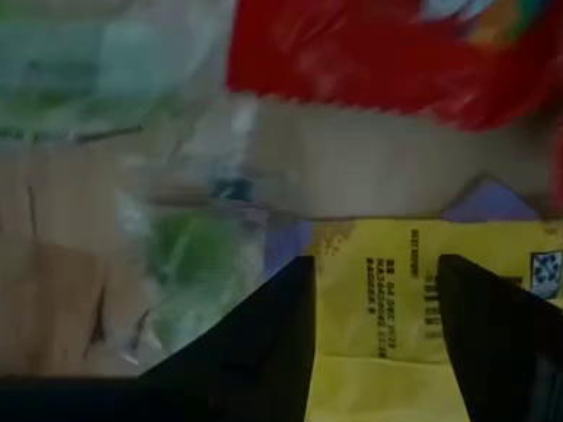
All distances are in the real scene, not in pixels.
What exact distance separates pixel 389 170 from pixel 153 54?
2.07 inches

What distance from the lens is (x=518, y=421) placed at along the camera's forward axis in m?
0.066

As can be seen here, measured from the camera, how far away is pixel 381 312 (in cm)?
11.1

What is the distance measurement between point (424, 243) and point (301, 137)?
0.037 meters

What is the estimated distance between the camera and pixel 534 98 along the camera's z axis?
79 mm

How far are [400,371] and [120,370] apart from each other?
0.075 m

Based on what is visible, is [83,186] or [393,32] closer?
[393,32]

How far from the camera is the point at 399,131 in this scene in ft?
0.312

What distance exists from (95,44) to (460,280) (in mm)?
80

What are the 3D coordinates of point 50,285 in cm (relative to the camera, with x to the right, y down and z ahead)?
(-5.4, 1.7, 11.6)

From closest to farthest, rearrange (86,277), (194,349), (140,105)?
(194,349) → (140,105) → (86,277)

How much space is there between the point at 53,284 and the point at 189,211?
39 mm

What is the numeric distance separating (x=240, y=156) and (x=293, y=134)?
0.039ft

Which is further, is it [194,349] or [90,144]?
[90,144]

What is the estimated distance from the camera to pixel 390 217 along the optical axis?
10.5 centimetres

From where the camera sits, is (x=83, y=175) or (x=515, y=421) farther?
(x=83, y=175)

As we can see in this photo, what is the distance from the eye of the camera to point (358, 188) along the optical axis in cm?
10.3

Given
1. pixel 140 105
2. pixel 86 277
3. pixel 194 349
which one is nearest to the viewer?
pixel 194 349

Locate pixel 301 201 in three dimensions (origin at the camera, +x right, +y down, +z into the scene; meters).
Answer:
(0.005, -0.002, 0.104)

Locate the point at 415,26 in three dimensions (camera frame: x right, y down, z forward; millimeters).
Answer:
(22, -30, 75)

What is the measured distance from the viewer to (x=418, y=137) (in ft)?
0.314

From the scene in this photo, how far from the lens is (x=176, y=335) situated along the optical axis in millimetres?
125

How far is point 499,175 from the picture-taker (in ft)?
0.326
